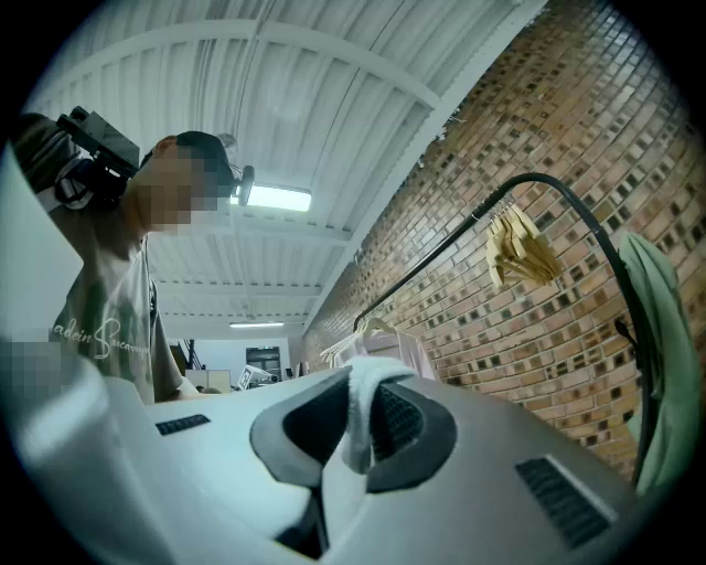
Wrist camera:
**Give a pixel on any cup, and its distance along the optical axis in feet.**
I can't find the cup in this picture.

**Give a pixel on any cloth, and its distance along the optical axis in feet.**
x=362, y=420, 0.3 feet

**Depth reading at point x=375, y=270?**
The camera is 5.0 feet from point x=375, y=270.

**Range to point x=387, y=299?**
About 4.4 feet.

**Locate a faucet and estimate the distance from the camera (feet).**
I don't see the faucet anywhere in the frame.

